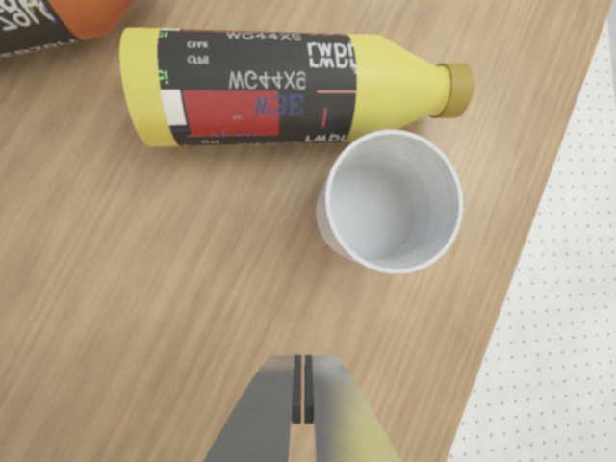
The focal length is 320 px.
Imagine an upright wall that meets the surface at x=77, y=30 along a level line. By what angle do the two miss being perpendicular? 83 deg
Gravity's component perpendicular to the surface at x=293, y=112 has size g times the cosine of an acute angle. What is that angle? 47 deg
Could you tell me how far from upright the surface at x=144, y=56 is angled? 86 deg
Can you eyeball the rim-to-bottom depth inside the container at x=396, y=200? 4.4 centimetres
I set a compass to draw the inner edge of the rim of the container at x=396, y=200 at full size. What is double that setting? 6.5 centimetres
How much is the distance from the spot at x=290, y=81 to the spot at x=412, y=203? 10.2 centimetres
